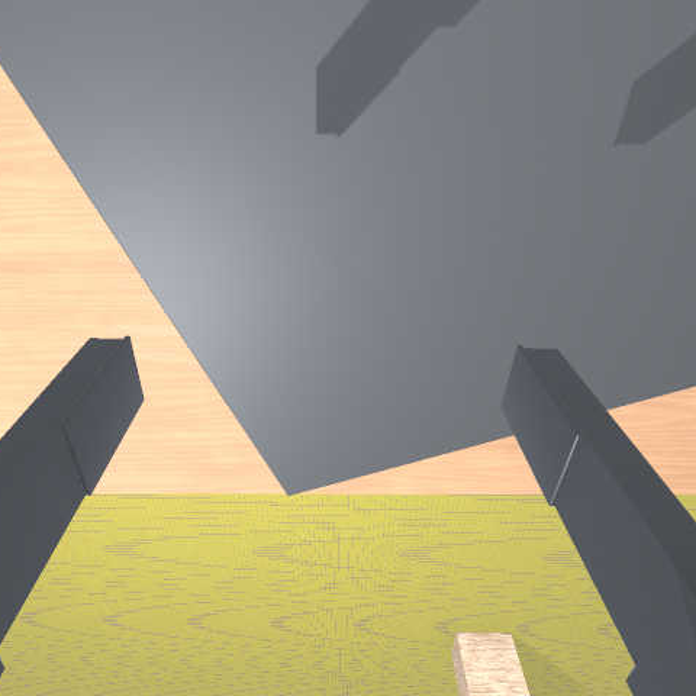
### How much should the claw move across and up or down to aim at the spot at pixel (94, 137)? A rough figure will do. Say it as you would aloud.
Left by eight centimetres / up by four centimetres

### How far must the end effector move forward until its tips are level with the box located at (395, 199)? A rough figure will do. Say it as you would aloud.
Eight centimetres

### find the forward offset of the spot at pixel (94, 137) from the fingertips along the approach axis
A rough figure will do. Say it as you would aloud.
Eight centimetres

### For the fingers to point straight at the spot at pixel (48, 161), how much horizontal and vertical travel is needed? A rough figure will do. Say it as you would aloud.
Left by fourteen centimetres / up by two centimetres

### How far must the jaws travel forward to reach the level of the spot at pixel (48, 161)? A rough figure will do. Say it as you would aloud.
Sixteen centimetres

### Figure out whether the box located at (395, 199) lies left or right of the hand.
Right

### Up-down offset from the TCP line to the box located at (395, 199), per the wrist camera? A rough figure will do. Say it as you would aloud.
Up by two centimetres

